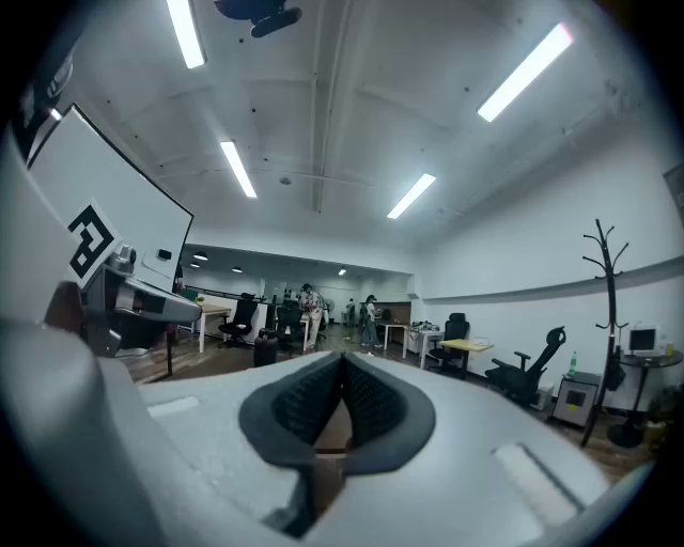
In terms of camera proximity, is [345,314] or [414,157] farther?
[345,314]

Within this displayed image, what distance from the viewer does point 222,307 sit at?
9.942ft

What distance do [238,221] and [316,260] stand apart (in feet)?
7.253

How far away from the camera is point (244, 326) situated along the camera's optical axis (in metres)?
2.863

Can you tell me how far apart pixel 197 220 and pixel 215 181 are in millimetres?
1179

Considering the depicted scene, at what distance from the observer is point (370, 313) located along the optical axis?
4.611 m

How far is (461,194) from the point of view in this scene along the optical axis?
245.2cm

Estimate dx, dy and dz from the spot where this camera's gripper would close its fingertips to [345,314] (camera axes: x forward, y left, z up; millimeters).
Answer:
(5692, -116, -1351)

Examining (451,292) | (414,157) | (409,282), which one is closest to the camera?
(414,157)

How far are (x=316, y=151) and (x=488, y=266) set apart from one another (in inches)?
134.18

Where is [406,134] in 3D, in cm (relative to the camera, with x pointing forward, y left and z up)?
(170.8, -87.7, 195.5)

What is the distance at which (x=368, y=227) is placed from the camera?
4.085 m

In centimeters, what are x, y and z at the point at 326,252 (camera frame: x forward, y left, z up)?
(378.4, 38.5, 55.8)

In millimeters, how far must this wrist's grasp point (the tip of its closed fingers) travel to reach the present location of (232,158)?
2645

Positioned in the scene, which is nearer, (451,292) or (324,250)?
(451,292)

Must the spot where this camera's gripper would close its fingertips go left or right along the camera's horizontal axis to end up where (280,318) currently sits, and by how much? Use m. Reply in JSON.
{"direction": "left", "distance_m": 1.216}

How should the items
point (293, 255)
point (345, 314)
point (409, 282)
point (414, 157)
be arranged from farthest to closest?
point (345, 314) > point (409, 282) > point (293, 255) > point (414, 157)

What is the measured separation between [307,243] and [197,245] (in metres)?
2.929

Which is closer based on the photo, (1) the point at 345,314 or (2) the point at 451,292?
(2) the point at 451,292

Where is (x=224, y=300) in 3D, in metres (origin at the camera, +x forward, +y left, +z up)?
(3.138, 2.638, -0.549)

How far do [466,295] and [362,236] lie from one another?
2.674m

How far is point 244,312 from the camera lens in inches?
120.15

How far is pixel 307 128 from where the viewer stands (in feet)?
6.107

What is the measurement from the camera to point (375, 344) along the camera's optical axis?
462.5cm

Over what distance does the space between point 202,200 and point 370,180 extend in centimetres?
437.2

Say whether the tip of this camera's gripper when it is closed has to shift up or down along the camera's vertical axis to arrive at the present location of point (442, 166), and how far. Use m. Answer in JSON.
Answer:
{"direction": "up", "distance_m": 1.812}

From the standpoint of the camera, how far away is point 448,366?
2.535 m
